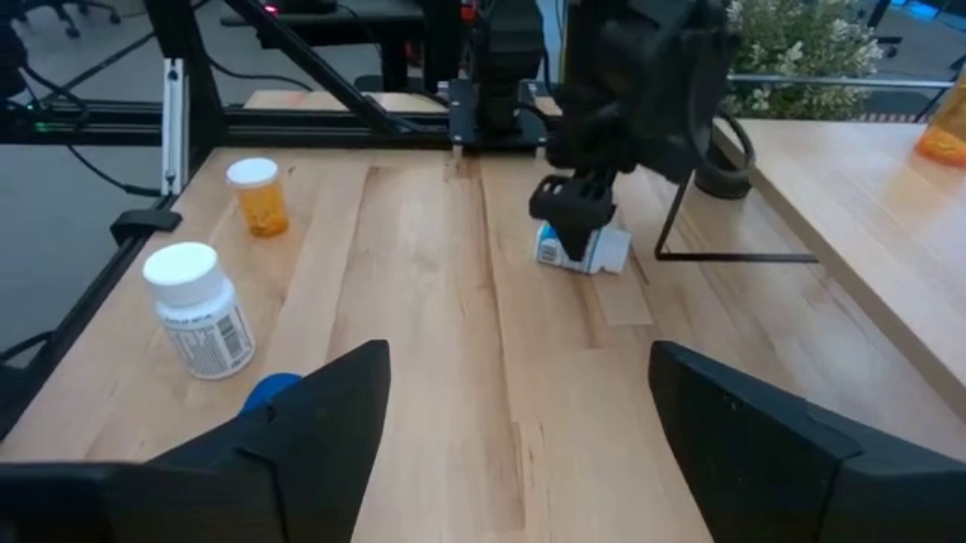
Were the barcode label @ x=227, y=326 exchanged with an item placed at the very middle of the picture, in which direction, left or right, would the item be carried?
left
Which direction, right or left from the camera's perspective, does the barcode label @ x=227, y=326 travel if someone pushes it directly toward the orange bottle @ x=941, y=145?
right
